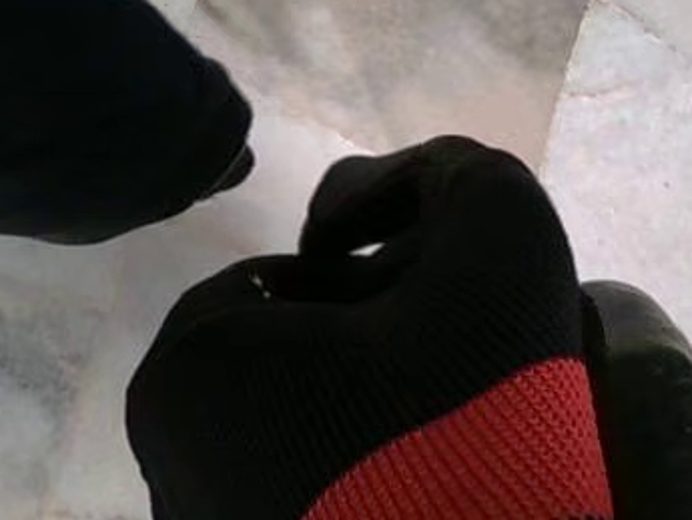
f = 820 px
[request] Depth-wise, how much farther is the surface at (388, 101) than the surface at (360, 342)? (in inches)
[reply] 22.2 in
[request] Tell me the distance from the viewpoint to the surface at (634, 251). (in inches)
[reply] 25.0 in
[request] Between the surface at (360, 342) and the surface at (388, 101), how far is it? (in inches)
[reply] 22.9 in
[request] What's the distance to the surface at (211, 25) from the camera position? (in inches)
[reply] 24.8 in
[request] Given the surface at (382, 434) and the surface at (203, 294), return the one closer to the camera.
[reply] the surface at (382, 434)
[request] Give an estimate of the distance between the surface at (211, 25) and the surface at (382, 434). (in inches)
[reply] 24.0 in
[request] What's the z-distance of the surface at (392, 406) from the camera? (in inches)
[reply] 2.5 in
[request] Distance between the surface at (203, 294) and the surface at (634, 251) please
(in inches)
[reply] 23.4 in
